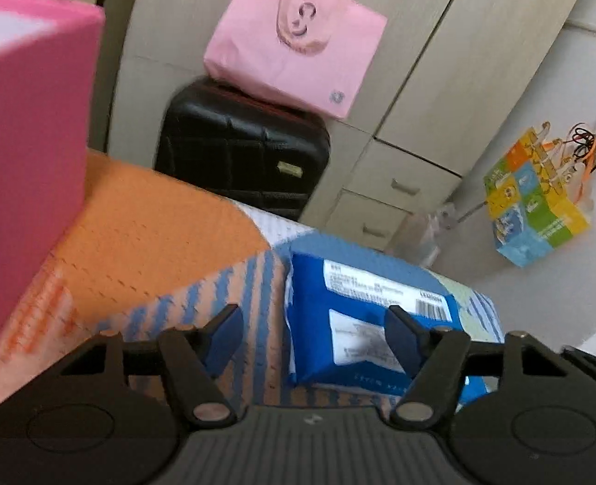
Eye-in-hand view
- What is the depth separation between point (94, 49) and point (453, 271), the farther of the two?
- Approximately 84 cm
- What is the depth separation between point (32, 302) and the pack near (353, 316), the farther of the two?
- Approximately 5 cm
- What is the depth separation between point (172, 371) and point (585, 101), the farther of the two?
- Approximately 50 cm
